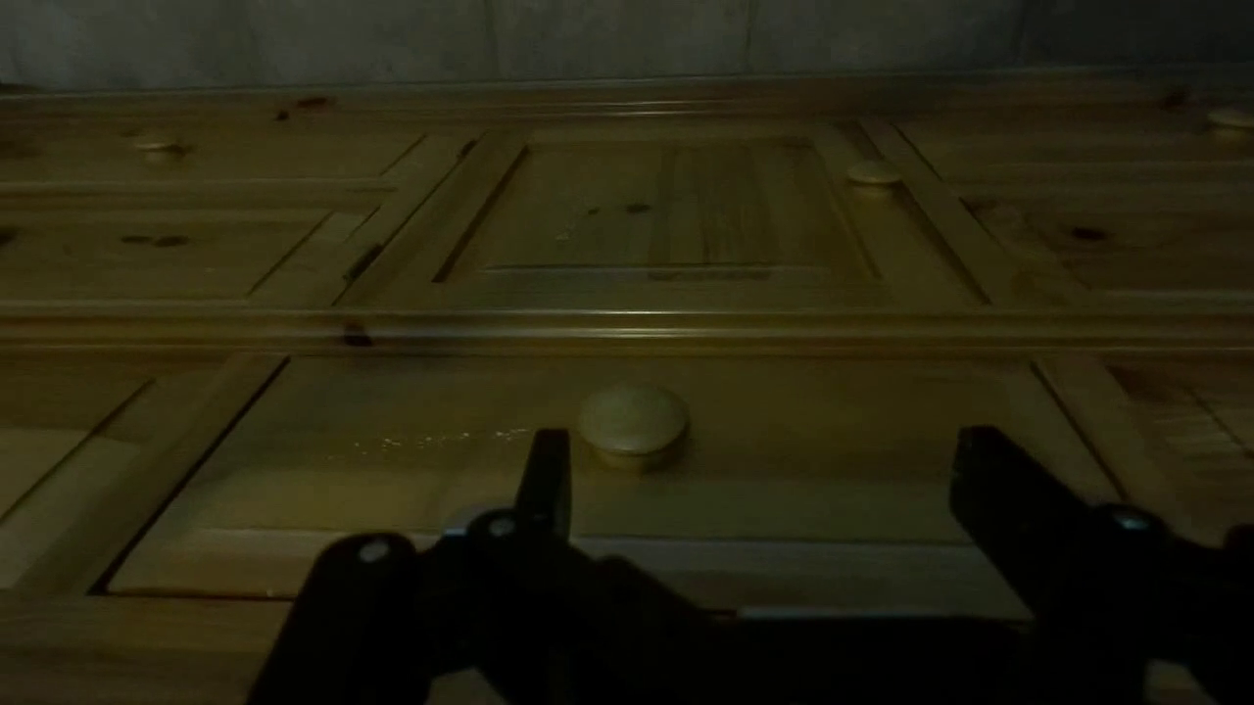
What depth would a depth sensor at the camera report for the round knob?
A) 14 cm B) 29 cm
B) 29 cm
Does the round knob measure wider than 7.2 cm across?
A) No B) Yes
A) No
